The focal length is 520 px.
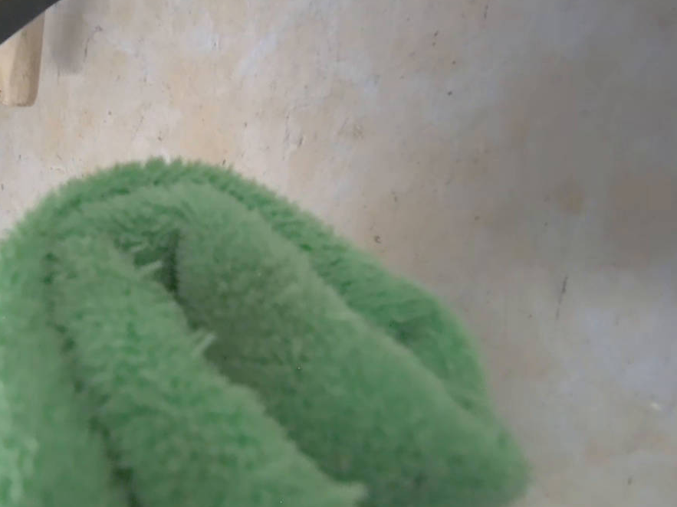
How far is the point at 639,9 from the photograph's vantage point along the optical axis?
160 millimetres

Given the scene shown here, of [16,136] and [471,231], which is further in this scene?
[16,136]

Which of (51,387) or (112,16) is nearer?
(51,387)

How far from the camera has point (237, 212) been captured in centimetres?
6.8

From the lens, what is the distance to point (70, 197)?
0.061 meters

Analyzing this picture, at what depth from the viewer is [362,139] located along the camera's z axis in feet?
0.628

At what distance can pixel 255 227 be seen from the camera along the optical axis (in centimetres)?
6.8

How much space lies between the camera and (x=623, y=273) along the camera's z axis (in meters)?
0.166

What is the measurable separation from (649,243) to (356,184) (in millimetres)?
81

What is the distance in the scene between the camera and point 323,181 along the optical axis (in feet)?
0.650

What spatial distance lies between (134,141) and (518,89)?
16.0 cm

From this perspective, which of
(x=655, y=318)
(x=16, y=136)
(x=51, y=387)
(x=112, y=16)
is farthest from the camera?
(x=16, y=136)

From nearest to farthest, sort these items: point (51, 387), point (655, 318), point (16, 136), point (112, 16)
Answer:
point (51, 387) → point (655, 318) → point (112, 16) → point (16, 136)

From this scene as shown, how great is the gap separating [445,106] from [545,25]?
3.2 centimetres

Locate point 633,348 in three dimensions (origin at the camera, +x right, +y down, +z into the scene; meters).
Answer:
(0.075, 0.024, 0.167)

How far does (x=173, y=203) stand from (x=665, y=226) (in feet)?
0.462

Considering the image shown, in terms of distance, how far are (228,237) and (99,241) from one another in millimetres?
16

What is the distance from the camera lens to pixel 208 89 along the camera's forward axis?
21.5 cm

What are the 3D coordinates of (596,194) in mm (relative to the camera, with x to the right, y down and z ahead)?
(67, -15, 167)

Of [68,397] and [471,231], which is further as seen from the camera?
[471,231]

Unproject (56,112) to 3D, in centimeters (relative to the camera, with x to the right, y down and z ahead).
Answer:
(-15.4, -7.3, 25.5)

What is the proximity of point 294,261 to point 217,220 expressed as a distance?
11mm

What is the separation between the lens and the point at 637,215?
0.164 meters
